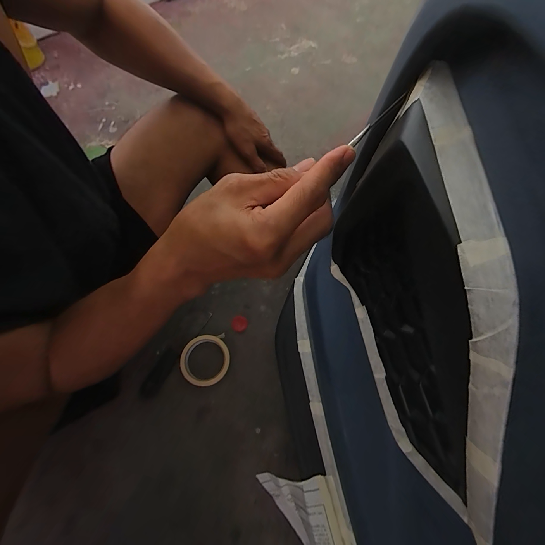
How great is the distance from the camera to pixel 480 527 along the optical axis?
0.452 feet

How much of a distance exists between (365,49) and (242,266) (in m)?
1.362

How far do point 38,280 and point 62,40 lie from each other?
4.206 ft

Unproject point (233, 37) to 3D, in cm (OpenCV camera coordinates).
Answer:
(-16.7, -100.2, 108.1)

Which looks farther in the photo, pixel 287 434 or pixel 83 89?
pixel 83 89

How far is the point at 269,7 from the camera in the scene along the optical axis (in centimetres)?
121.4

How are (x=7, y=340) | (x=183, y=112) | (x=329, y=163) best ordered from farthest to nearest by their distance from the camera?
(x=183, y=112) → (x=7, y=340) → (x=329, y=163)

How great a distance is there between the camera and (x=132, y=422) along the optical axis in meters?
0.515

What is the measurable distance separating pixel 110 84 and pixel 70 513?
1211mm

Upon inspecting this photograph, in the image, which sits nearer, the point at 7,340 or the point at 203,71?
the point at 7,340

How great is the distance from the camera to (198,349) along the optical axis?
53.8 centimetres

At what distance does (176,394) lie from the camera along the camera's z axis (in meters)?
0.542

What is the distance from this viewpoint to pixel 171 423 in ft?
1.705

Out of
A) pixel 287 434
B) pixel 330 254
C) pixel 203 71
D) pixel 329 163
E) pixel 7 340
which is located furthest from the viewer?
pixel 287 434

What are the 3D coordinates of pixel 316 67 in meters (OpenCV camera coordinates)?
(0.175, -0.813, 1.009)

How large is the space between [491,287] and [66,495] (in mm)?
697

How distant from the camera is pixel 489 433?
0.389 ft

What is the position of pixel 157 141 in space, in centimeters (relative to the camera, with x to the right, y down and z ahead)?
(-19.3, -21.8, 42.4)

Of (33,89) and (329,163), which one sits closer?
(329,163)

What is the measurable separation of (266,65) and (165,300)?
45.33 inches

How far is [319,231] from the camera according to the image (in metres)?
0.183

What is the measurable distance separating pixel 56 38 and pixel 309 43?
0.983m

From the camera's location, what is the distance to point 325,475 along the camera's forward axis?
0.989 ft
